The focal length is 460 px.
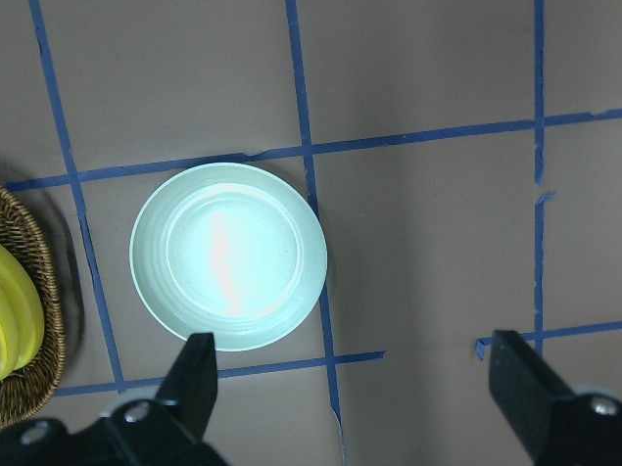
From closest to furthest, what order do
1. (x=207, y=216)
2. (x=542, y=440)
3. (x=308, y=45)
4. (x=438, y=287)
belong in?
1. (x=542, y=440)
2. (x=308, y=45)
3. (x=207, y=216)
4. (x=438, y=287)

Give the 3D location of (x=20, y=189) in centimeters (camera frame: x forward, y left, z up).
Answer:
(46.9, 29.5, 4.4)

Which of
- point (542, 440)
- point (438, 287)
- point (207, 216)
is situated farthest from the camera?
point (438, 287)

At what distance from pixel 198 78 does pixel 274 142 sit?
9.5cm

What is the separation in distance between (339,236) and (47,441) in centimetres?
40.5

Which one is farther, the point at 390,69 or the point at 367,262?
the point at 367,262

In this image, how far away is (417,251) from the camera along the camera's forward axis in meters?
0.492

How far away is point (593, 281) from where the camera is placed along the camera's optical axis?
50.4cm

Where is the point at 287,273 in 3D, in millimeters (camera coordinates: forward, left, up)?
(485, 25, -43)

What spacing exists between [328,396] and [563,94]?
41.0 cm

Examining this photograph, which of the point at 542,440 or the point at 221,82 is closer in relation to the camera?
the point at 542,440

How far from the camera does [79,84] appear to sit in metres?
0.447

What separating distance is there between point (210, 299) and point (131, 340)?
0.103 meters

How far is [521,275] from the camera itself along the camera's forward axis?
500 mm

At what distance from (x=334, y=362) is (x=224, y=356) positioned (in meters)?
0.123

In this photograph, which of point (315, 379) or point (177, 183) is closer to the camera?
point (177, 183)

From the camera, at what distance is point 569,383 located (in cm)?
53.3

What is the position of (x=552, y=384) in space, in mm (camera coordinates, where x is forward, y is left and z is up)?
(111, -59, -37)

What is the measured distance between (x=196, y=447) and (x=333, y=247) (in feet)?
1.344

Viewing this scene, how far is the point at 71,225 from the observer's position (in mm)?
479

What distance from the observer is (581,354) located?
52.5cm

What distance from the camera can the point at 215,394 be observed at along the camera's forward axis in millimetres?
145

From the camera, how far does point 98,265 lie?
0.489m
